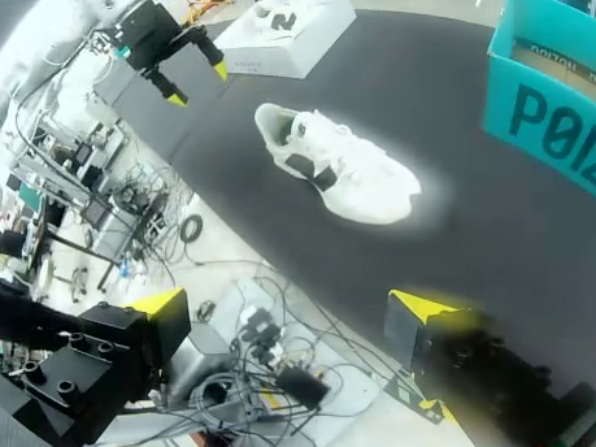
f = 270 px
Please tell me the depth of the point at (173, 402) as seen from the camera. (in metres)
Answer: 0.922 m
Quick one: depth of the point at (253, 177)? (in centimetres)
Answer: 53.7 cm
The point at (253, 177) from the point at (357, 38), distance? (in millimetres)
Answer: 444 mm
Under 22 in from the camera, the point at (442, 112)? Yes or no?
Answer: yes
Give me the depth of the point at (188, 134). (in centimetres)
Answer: 71.8 cm
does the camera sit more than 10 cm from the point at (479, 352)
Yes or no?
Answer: no
